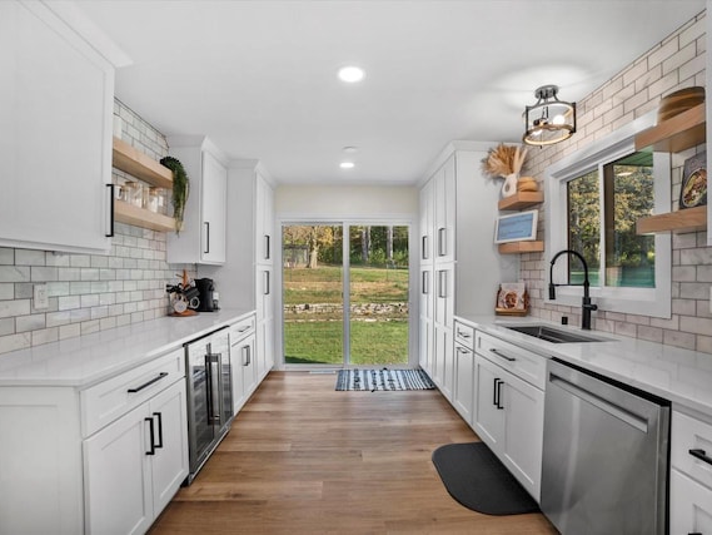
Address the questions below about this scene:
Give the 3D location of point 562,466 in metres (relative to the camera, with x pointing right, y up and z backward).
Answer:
(0.95, -0.92, -1.69)

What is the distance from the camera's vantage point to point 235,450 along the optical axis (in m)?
2.62

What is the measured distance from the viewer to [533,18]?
1.72 meters

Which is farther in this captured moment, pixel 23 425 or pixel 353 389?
pixel 353 389

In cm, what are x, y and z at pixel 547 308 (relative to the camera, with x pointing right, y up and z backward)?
(151, -33, -290)

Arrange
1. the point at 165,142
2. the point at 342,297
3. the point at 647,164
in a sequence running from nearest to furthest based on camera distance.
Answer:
the point at 647,164
the point at 165,142
the point at 342,297

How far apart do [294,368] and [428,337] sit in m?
1.81

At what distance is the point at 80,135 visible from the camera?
1675 mm

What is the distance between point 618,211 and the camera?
2337 millimetres

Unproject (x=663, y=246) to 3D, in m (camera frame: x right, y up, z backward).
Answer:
(1.58, 0.11, -1.89)

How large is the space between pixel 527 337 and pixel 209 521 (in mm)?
1987

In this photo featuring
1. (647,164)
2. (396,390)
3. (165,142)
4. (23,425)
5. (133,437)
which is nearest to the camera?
(23,425)

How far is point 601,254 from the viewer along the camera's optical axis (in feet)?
8.04

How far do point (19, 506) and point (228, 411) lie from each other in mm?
1604

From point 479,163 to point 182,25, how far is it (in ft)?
8.14

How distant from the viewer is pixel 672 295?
1.85 m

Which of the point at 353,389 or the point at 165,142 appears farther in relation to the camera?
the point at 353,389

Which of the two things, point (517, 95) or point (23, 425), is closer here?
point (23, 425)

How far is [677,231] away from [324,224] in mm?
3679

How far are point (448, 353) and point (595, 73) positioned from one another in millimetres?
2406

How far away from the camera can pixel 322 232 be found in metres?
4.86

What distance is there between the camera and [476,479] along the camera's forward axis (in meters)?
2.28

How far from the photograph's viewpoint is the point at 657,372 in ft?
4.47
